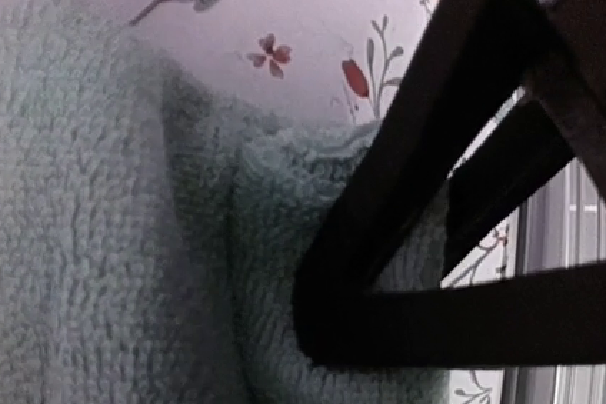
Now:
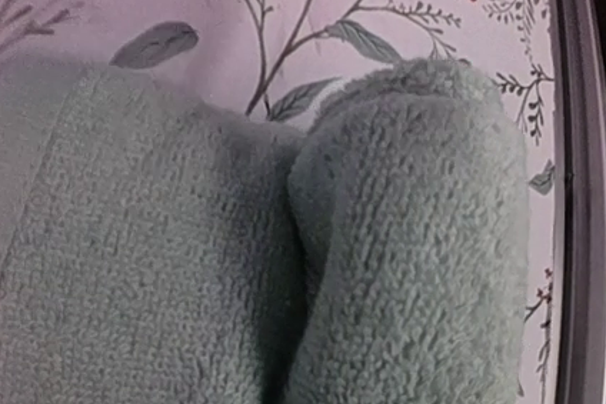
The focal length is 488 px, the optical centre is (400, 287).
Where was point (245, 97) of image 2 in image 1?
out of view
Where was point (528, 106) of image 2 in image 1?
hidden
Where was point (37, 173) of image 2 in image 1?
out of view
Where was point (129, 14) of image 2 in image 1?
out of view
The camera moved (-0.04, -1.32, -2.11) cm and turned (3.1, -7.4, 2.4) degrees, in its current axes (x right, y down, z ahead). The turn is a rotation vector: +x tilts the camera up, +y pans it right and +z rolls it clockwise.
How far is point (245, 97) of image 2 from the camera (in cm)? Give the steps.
Same point in image 1: out of view, so can't triangulate
Estimated depth: about 10.9 cm
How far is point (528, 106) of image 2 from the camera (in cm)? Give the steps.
Same point in image 1: hidden, so can't triangulate
Estimated depth: about 19.2 cm
